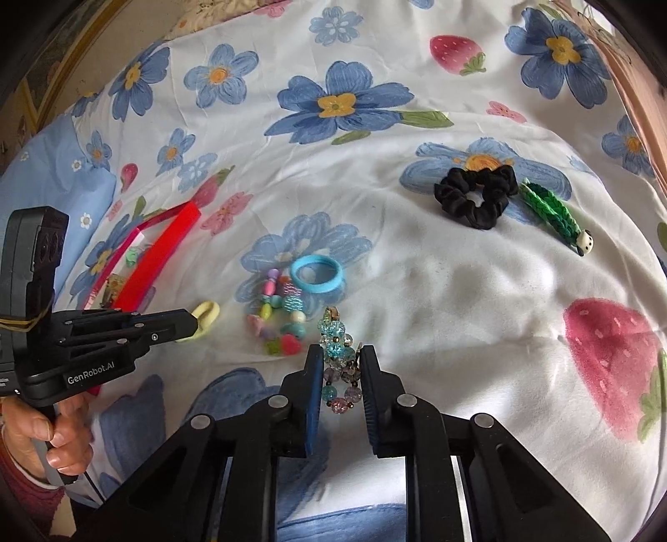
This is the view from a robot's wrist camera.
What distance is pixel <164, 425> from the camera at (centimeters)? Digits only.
12.1

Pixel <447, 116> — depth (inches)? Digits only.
12.1

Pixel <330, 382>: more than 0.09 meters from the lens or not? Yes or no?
Yes.

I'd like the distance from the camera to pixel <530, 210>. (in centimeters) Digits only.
16.6

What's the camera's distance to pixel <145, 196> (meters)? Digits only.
0.470

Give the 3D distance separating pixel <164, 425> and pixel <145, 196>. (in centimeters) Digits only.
58.8

